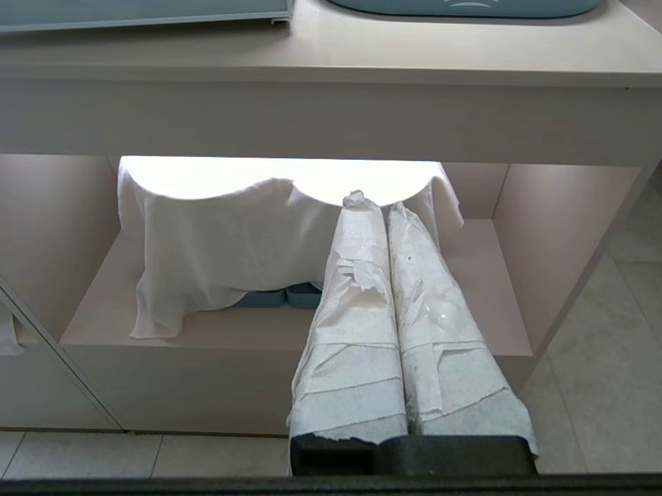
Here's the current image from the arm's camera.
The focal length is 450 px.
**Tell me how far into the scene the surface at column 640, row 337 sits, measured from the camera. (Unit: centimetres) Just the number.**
121.7

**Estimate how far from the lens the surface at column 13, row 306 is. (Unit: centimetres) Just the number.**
69.9

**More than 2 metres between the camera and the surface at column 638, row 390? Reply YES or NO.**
NO

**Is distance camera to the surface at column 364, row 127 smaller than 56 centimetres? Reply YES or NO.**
YES

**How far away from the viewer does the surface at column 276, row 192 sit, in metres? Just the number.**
0.669

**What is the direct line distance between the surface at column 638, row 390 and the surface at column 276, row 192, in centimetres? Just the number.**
107.9

